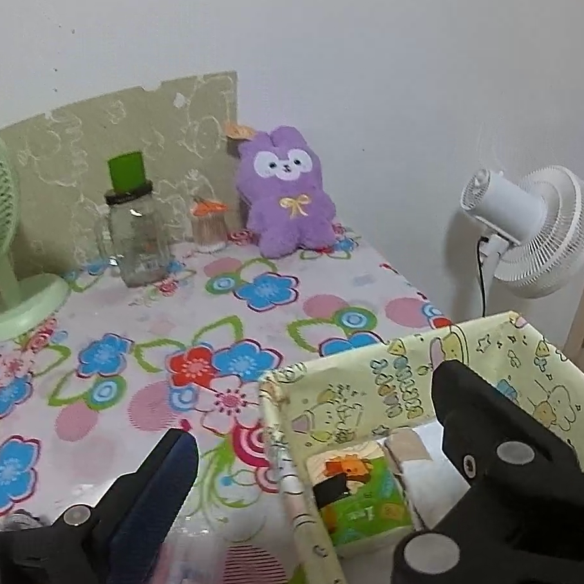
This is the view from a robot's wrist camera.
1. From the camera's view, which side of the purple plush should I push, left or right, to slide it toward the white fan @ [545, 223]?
Left.
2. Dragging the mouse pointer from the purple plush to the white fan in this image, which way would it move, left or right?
Right.
